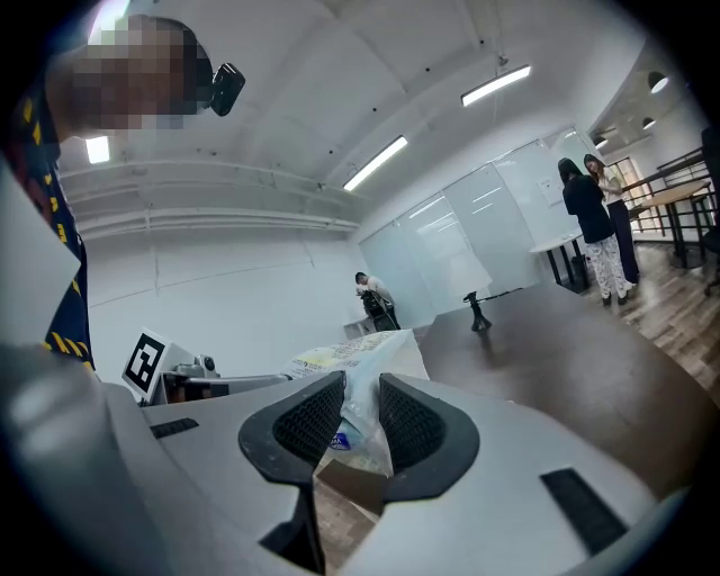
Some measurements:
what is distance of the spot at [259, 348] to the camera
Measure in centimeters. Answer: Roughly 205.9 cm
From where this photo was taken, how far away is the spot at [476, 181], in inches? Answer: Roughly 92.0 in
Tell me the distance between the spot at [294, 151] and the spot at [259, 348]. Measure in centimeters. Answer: Roughly 310.6 cm
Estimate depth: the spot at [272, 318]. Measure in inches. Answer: Roughly 91.5 in
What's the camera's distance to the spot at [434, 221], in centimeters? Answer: Roughly 292.6 cm
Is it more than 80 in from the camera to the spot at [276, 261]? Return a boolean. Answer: True
